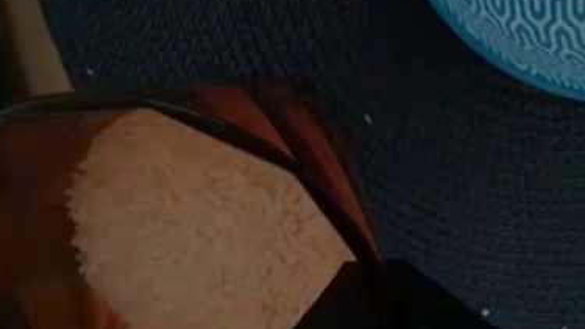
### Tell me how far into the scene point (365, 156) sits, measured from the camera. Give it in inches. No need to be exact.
7 in

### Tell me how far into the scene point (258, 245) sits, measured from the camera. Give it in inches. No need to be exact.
5 in

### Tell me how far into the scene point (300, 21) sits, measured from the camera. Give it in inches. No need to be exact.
7 in

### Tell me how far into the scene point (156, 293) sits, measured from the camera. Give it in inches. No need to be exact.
6 in

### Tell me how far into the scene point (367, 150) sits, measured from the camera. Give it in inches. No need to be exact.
7 in

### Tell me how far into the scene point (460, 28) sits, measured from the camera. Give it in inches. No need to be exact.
5 in

